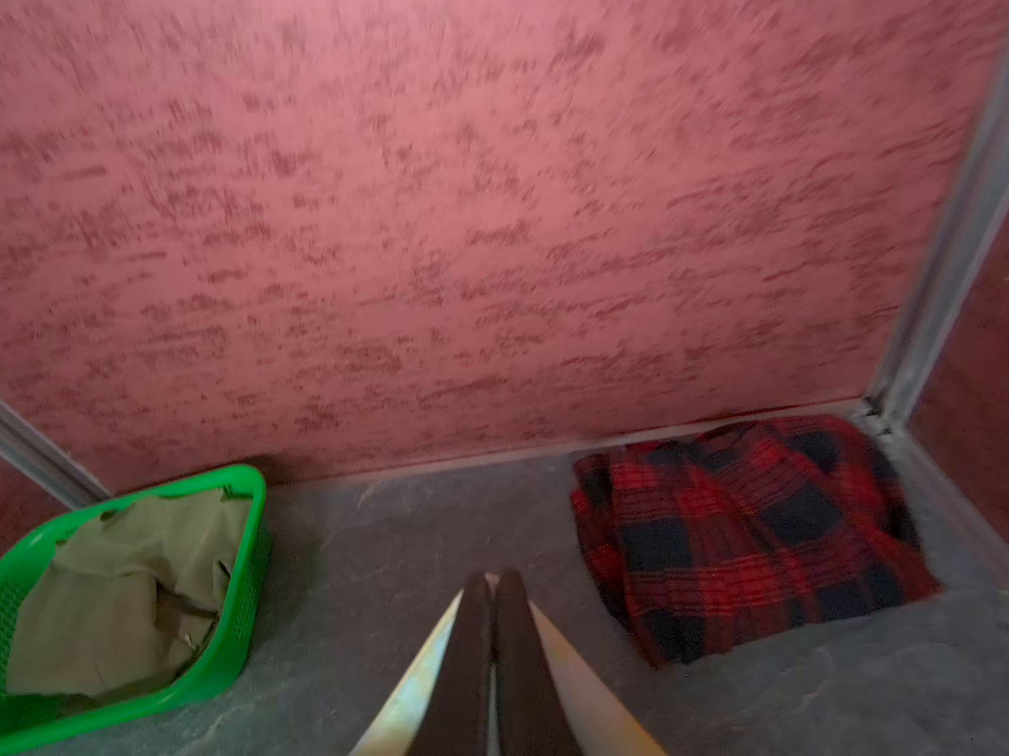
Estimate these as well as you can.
If the robot turned its wrist camera as little as possible so that the plaid just slipped out of view, would it turn left or right? left
For the longest reach from an image edge to the plaid, should the arm enter from the right or left edge? left
